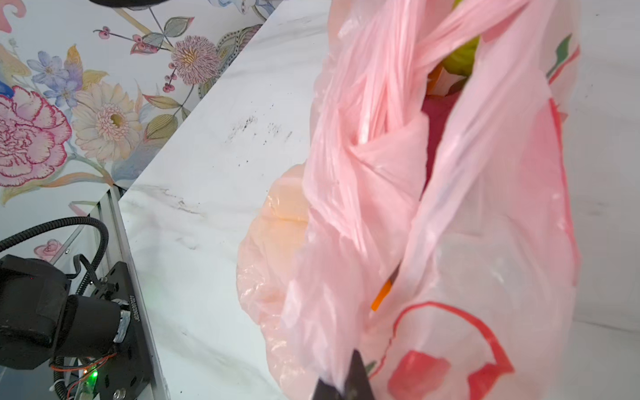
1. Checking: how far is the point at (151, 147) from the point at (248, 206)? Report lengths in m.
0.387 m
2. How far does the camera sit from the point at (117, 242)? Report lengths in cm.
52.3 cm
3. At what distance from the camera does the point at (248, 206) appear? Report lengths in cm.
37.9 cm
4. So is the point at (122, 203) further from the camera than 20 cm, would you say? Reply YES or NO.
YES
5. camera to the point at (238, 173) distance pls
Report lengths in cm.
42.1 cm
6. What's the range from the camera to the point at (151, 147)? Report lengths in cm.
64.6 cm
